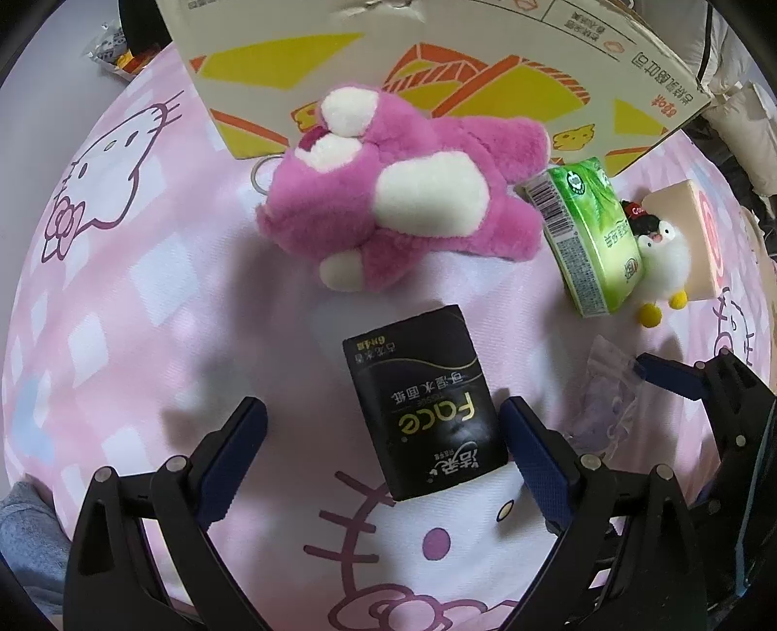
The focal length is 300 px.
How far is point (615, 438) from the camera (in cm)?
12.7
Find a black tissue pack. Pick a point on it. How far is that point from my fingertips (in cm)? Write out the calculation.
Where the fingertips would meet: at (384, 394), depth ≈ 13.1 cm
Black tissue pack: at (422, 389), depth ≈ 9.9 cm
Forward = object depth − fingertip depth = 9.9 − 13.1 = -3.2 cm
Right of the fingertips ≈ 1.3 cm
Down from the fingertips ≈ -1.0 cm
Straight-line distance = √(forward² + right² + down²) = √((-3.2)² + 1.3² + (-1.0)²) = 3.6 cm
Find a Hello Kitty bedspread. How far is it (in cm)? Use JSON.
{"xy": [155, 309], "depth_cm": 11.3}
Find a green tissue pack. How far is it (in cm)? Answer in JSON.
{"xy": [592, 241], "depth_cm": 10.8}
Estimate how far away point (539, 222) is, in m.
0.110
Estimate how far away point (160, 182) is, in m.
0.122
